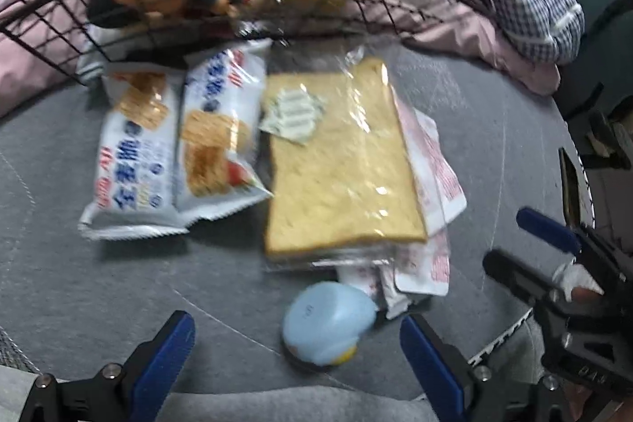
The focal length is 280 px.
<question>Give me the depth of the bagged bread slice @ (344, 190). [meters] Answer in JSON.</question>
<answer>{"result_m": 0.143}</answer>
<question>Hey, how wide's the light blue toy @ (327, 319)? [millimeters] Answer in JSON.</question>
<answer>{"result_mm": 39}</answer>
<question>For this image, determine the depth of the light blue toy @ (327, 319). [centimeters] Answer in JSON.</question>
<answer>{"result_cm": 12.4}</answer>
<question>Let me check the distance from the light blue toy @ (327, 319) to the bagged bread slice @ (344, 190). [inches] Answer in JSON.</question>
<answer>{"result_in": 2.6}</answer>
